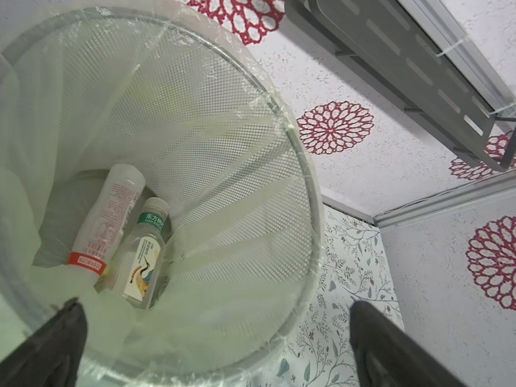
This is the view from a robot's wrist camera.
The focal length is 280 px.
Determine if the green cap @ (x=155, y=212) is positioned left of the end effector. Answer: yep
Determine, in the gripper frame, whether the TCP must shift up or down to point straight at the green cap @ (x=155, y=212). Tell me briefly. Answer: Go down.
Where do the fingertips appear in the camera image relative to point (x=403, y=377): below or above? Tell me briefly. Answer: The fingertips appear above point (x=403, y=377) in the camera image.
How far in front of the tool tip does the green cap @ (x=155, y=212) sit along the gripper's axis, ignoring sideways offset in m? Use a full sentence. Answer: Along the gripper's pointing direction, the green cap @ (x=155, y=212) lies ahead of the fingertips by 0.29 meters.
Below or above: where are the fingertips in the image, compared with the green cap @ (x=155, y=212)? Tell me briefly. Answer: In the image, the fingertips are below the green cap @ (x=155, y=212).
